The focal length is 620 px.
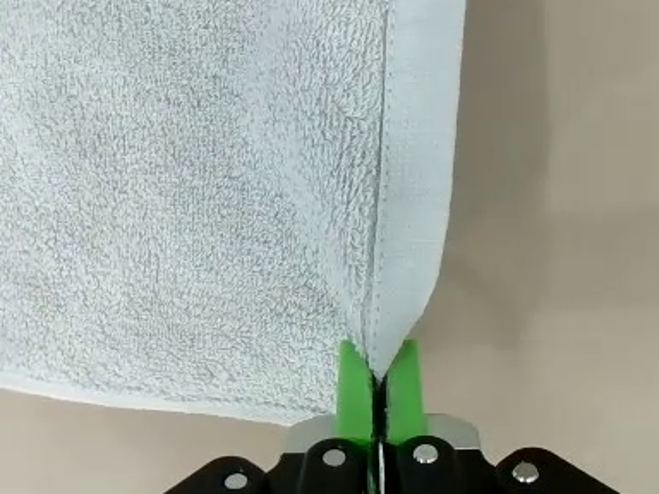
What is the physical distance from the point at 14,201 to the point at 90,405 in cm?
8.5

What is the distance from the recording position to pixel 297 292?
18.7cm

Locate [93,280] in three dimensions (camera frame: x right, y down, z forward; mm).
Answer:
(-77, 11, 193)

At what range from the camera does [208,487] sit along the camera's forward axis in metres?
0.10

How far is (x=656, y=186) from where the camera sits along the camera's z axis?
0.17 metres

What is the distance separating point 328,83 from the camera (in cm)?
15.9

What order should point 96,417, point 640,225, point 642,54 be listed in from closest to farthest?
point 642,54, point 640,225, point 96,417

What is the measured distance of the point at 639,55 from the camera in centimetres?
15.4

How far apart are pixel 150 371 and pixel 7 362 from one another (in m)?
0.06

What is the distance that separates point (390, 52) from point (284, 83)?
3.0 cm

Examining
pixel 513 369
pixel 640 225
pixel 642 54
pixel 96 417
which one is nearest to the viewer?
pixel 642 54

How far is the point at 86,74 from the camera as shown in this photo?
168 millimetres

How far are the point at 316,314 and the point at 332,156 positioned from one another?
50 mm

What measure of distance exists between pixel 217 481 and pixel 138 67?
11.7 centimetres

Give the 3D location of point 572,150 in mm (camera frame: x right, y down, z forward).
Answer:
(70, -28, 168)

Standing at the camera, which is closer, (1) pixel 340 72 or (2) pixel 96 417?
(1) pixel 340 72

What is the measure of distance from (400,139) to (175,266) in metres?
0.08

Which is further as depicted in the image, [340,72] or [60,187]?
[60,187]

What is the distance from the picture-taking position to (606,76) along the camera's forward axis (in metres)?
0.16

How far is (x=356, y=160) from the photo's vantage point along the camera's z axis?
0.17 metres

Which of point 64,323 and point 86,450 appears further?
point 86,450

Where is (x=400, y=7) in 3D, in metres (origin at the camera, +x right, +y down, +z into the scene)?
(0.017, -0.061, 0.149)

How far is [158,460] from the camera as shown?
0.760 ft
